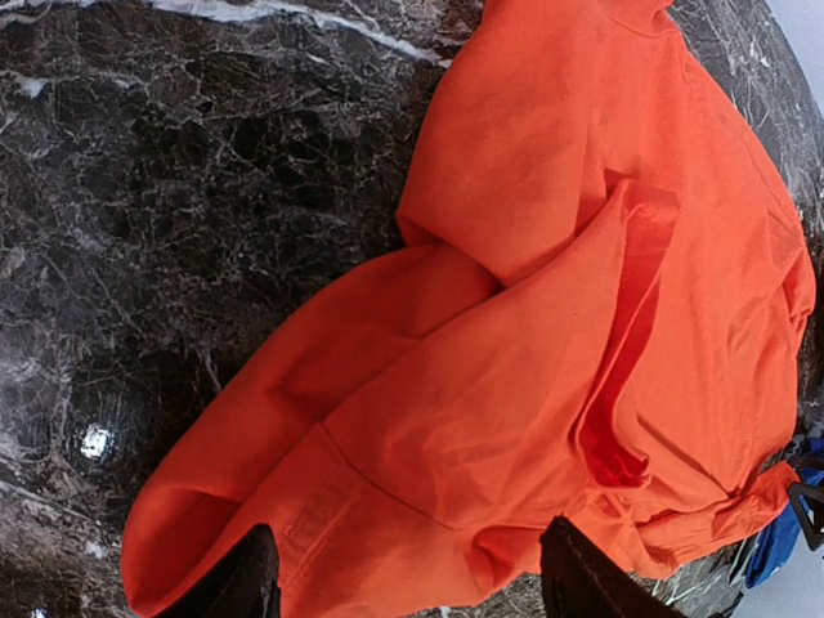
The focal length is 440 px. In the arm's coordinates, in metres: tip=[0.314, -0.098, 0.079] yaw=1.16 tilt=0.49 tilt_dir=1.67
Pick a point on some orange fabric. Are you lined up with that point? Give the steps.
Orange fabric: pixel (573, 348)
Where the gripper would land: (387, 512)
Error right in the picture ≈ 0.074 m
Error up in the picture ≈ 0.030 m
Picture right, in the arm's axes = (cos(yaw), sin(yaw)) = (cos(1.16), sin(1.16)) = (0.399, 0.917)
Picture up, in the arm's axes = (-sin(yaw), cos(yaw)) = (-0.917, 0.399)
Move = error right * picture right + error up * picture up = 0.074 * (0.399, 0.917) + 0.030 * (-0.917, 0.399) = (0.002, 0.080) m
New position = tip + move = (0.314, -0.098) + (0.002, 0.080) = (0.316, -0.018) m
Distance to move = sqrt(0.002^2 + 0.080^2) = 0.080 m
Lined up (within 0.02 m)? 0.080 >= 0.02, so no
